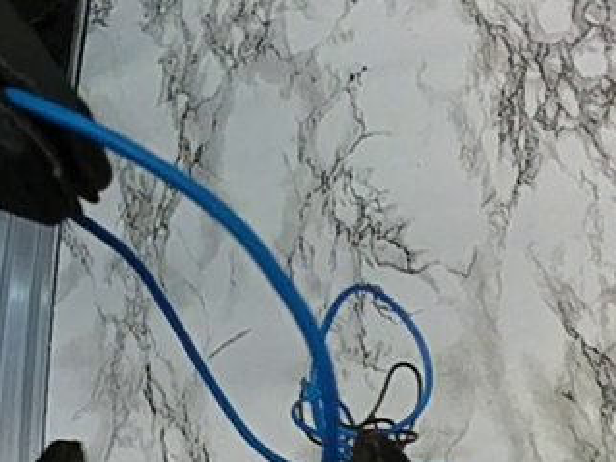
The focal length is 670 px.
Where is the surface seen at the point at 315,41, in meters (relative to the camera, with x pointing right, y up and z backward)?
(0.007, 0.130, -0.446)

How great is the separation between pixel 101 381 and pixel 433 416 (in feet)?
0.63

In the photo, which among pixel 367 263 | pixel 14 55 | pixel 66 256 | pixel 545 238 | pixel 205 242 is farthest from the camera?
pixel 66 256

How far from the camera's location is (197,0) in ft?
1.66

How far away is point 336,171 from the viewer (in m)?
0.40

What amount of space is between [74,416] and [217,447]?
9.5 centimetres

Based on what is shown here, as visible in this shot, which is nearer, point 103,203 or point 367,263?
point 367,263

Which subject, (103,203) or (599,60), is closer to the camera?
(599,60)

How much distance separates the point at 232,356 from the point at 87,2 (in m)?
0.37

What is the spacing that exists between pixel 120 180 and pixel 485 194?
0.793 feet

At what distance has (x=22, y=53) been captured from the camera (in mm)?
73

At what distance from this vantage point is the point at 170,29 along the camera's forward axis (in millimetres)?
498

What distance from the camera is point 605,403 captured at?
0.29m

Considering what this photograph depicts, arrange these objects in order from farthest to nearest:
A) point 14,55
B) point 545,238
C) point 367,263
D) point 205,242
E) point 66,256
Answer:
1. point 66,256
2. point 205,242
3. point 367,263
4. point 545,238
5. point 14,55

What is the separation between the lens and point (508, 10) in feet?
1.34

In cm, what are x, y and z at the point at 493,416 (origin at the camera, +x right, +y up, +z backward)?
(9.0, -9.1, -30.9)

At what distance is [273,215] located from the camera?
39.6 cm

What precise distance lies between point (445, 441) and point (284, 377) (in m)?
0.09

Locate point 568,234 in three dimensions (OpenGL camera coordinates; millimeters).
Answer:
(138, -5, -336)

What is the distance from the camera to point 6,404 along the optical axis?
389 mm

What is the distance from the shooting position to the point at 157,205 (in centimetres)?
42.4

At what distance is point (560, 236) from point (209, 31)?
0.980ft

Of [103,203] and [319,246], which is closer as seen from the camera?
[319,246]
